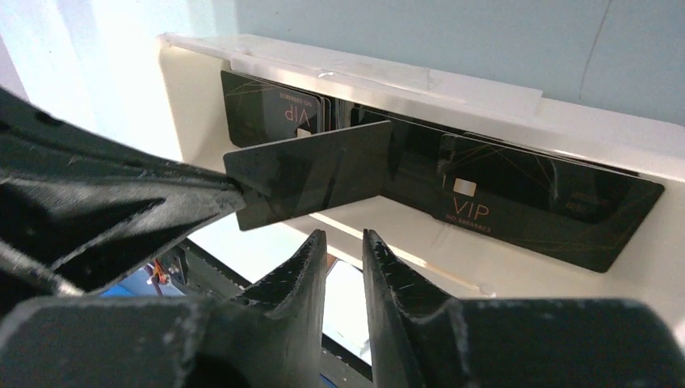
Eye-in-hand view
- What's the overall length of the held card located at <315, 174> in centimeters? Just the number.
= 7.9
